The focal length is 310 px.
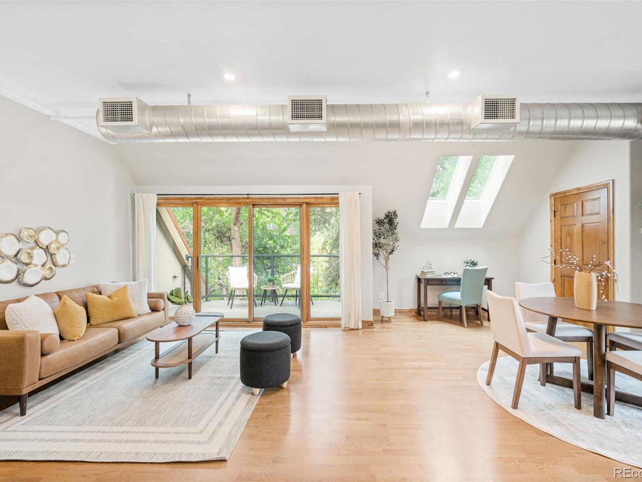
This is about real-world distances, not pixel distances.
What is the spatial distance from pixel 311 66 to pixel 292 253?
10.5 ft

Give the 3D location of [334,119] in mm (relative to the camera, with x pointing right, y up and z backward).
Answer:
(137, 1217, -3083)

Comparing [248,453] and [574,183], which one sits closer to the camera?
[248,453]

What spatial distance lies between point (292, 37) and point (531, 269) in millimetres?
5742

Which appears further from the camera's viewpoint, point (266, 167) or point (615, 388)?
point (266, 167)

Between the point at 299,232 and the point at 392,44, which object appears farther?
the point at 299,232

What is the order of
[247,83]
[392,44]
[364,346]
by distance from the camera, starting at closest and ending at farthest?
1. [392,44]
2. [247,83]
3. [364,346]

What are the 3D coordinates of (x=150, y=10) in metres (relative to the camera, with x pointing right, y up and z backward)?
(-1.14, 1.54, -2.08)

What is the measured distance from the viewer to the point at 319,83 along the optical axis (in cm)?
305

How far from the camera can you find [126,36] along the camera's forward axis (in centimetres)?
235

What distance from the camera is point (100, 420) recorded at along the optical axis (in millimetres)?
2502

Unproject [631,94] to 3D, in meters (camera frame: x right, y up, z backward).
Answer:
(3.38, 1.59, -3.30)

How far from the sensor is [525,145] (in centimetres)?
461

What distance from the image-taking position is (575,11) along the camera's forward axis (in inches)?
80.3

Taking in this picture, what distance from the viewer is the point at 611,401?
2460 mm

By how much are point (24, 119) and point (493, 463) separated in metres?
5.45

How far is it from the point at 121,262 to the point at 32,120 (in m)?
2.35

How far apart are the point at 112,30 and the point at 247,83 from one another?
1.12 metres

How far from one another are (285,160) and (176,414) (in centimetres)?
366

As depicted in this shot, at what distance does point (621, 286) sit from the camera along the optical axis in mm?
3822

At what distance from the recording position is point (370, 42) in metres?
2.39

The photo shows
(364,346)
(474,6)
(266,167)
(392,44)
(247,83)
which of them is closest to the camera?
(474,6)

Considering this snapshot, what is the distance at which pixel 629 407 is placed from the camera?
2.58 meters
